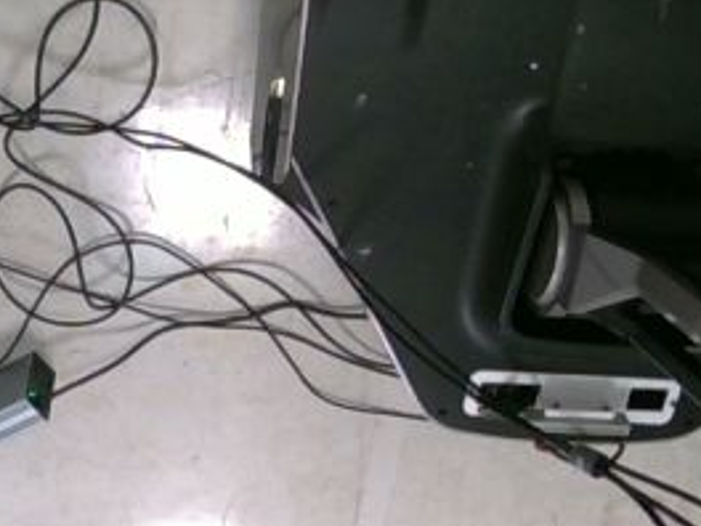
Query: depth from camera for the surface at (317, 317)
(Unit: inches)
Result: 54.3
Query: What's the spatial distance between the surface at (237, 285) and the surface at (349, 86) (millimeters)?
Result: 503
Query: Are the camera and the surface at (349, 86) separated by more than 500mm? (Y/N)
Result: Y
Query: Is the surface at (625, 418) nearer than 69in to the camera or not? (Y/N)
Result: Y
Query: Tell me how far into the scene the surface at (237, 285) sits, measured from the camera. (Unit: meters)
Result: 1.335
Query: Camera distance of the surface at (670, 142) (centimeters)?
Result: 96.1
